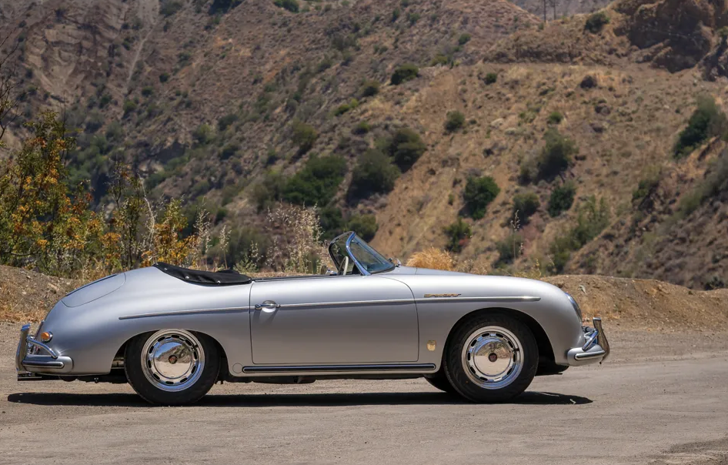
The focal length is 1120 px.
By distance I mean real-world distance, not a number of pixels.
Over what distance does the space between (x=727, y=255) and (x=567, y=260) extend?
14560 millimetres

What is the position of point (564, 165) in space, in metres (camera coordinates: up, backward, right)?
(4.03, -67.93, 12.10)

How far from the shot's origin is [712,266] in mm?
45727

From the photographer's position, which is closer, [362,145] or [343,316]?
[343,316]

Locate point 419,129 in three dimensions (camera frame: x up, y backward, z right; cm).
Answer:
(710, -7731, 380)

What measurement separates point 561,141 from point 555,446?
62537 mm

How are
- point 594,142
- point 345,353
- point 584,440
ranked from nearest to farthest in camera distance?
1. point 584,440
2. point 345,353
3. point 594,142

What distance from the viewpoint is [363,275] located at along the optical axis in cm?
910

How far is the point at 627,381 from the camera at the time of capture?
11698 mm

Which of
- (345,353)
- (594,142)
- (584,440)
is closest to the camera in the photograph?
(584,440)

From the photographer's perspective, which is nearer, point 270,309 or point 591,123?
point 270,309

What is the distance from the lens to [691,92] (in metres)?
70.1

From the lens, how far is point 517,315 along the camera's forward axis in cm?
911

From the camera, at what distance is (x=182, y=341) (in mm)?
8665

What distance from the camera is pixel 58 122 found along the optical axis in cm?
2206

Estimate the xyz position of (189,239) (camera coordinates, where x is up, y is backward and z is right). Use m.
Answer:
(-0.15, -22.44, -3.51)

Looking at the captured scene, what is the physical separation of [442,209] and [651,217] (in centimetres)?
1511

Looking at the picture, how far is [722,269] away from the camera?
45143 mm

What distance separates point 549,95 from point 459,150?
7.22 metres

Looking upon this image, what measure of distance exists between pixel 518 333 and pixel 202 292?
2546mm

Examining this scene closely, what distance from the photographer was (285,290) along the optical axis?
8.82 meters

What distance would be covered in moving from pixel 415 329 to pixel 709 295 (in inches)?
678

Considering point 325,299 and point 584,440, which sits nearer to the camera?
point 584,440
